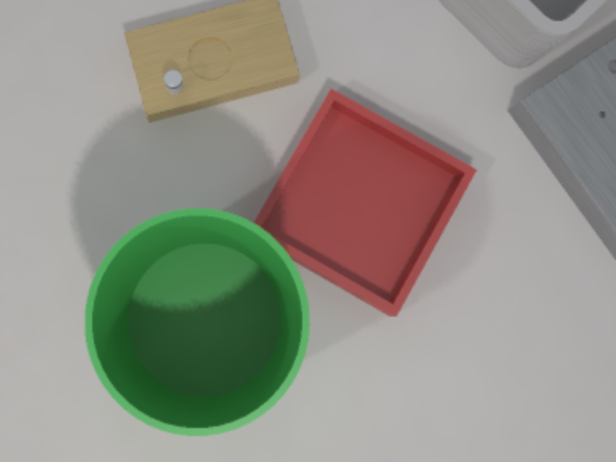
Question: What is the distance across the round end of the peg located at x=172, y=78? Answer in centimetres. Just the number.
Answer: 1

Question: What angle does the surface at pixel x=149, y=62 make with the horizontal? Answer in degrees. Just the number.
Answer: 0

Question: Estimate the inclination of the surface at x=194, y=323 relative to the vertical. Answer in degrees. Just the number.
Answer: 90

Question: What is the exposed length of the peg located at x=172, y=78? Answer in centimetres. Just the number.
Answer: 2

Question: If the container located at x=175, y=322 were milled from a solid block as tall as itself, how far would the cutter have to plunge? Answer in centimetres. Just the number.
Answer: 14

